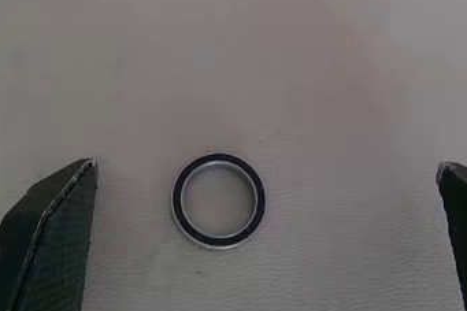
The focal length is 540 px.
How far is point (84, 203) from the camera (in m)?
0.091
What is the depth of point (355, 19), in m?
0.131
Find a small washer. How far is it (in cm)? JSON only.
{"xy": [225, 162], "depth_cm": 11.3}
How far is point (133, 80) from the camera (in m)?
0.120
